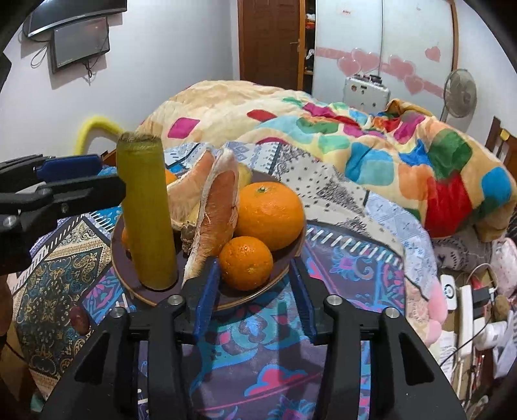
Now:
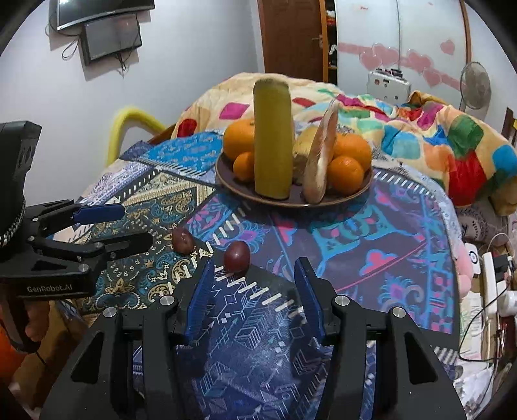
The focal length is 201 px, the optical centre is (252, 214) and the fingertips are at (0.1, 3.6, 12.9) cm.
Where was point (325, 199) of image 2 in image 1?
[222, 297]
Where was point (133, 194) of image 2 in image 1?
[57, 246]
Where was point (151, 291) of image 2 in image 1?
[61, 362]
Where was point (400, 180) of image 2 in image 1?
[350, 242]
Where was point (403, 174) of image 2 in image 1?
[357, 231]
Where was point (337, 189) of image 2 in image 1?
[232, 286]
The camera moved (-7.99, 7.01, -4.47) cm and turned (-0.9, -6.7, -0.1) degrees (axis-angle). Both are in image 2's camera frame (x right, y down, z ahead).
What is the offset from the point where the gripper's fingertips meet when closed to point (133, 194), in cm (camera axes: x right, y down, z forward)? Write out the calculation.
Same point in image 1: (57, 246)
Lens distortion: too large to triangulate
Depth by eye ≈ 25.2 cm
Right of the camera ≈ -17.2 cm
Down from the camera ≈ -2.8 cm
From the fingertips = (right, down, depth) - fingertips = (-17.2, -2.8, 25.2) - (0.1, 3.6, 12.9) = (-17.3, -6.4, 12.3) cm
Would the fingertips close on that exact spot? no
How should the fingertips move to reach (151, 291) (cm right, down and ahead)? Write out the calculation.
Same point in image 1: (61, 362)
Lens distortion: too large to triangulate
Depth by eye ≈ 14.0 cm
Right of the camera ≈ -8.3 cm
Down from the camera ≈ 6.3 cm
From the fingertips = (right, down, depth) - fingertips = (-8.3, 6.3, 14.0) - (0.1, 3.6, 12.9) = (-8.4, 2.7, 1.1) cm
Would the fingertips close on that exact spot? no
